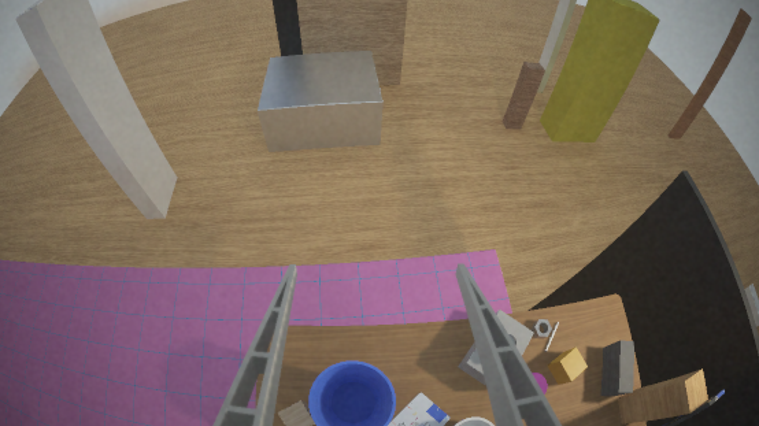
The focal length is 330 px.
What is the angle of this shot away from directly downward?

about 34 deg

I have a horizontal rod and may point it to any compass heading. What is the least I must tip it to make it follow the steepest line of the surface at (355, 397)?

about 0 deg

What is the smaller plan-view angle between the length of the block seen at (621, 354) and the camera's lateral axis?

about 76 deg

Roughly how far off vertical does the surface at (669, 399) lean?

about 0 deg

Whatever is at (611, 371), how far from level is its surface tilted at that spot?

about 90 deg

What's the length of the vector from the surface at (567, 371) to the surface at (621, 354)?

about 3.9 inches

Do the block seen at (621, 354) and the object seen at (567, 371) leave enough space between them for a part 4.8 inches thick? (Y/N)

N

